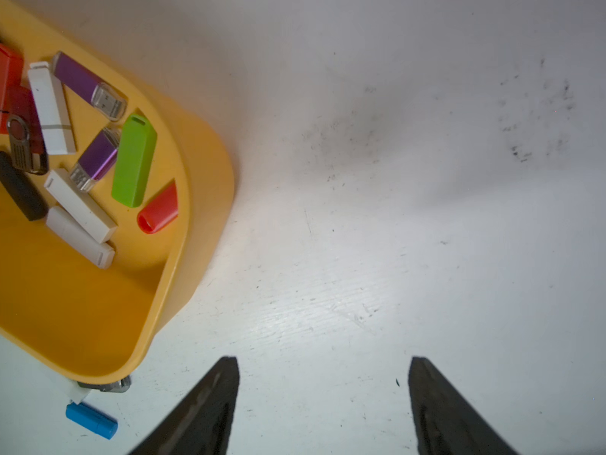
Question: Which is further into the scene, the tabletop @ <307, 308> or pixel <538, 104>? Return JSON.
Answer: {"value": "tabletop @ <307, 308>"}

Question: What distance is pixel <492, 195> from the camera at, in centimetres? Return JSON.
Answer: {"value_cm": 13.9}

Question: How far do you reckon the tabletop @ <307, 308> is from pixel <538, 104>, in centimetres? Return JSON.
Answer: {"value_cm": 17.3}

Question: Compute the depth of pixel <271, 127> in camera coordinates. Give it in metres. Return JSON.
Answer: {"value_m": 0.157}

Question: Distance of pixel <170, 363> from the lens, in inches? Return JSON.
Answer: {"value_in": 8.9}

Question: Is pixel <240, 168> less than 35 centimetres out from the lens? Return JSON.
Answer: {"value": true}

